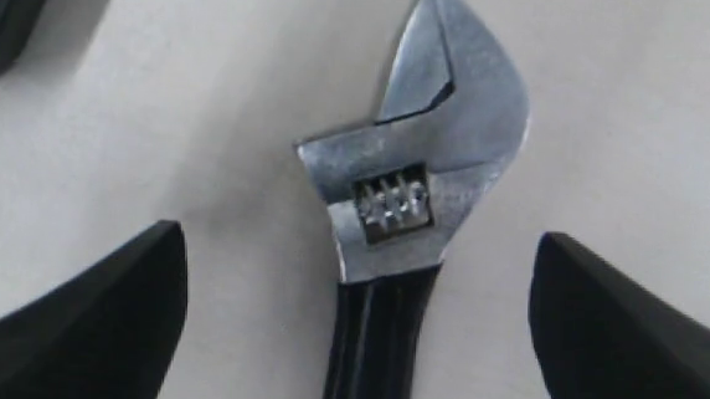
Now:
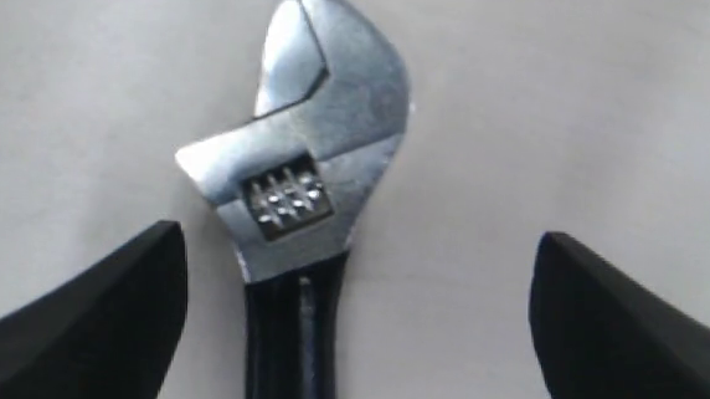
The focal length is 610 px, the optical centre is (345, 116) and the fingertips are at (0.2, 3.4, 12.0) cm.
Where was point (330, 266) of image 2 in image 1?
[422, 276]
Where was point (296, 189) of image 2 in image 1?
[404, 196]
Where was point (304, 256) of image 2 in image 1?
[400, 263]
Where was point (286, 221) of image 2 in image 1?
[389, 226]
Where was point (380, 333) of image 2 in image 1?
[458, 346]
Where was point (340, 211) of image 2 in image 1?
[440, 224]
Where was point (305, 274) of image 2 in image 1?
[399, 281]
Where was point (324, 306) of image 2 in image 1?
[409, 315]
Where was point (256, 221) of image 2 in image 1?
[362, 223]
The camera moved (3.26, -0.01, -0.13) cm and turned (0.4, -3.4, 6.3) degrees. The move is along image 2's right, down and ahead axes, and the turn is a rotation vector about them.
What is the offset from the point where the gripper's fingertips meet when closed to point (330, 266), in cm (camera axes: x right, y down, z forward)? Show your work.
In image 1: (422, 276)
Lens distortion: small
Corrected for the turn = (422, 276) rotated by (-0.4, 3.4, -6.3) degrees = (477, 271)
Disparity in x = 477 − 330 = 147 px
Pixels from centre = 477 − 345 = 132 px
Depth = (focal length × move right − pixels from centre × move ahead) / disparity = (610 × 3.26 − 132 × (-0.13)) / 147 = (1988.6 − (-17.16)) / 147 = 2005.76 / 147 = 13.6 cm
Right of the camera = (x − centre x) × depth / focal length = (330 − 345) × 13.6 / 610 = -0.3 cm
Down from the camera = (y − centre y) × depth / focal length = (266 − 116) × 13.6 / 610 = 3.3 cm
From the fingertips = (right, down, depth) − fingertips = (-0.3, 3.3, 13.6) − (0.2, 3.4, 12.0) = (-0.5, -0.1, 1.6) cm
Between the fingers? no
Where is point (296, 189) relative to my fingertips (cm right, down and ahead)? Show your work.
In image 1: (404, 196)
Lens distortion: small
Corrected for the turn = (404, 196) rotated by (-0.4, 3.4, -6.3) degrees = (450, 192)
Disparity in x = 450 − 296 = 154 px
Pixels from centre = 450 − 345 = 105 px
Depth = (focal length × move right − pixels from centre × move ahead) / disparity = (610 × 3.26 − 105 × (-0.13)) / 154 = (1988.6 − (-13.65)) / 154 = 2002.25 / 154 = 13.0 cm
Right of the camera = (x − centre x) × depth / focal length = (296 − 345) × 13.0 / 610 = -1.0 cm
Down from the camera = (y − centre y) × depth / focal length = (189 − 116) × 13.0 / 610 = 1.6 cm
From the fingertips = (right, down, depth) − fingertips = (-1.0, 1.6, 13.0) − (0.2, 3.4, 12.0) = (-1.2, -1.8, 1.0) cm
Between the fingers? no
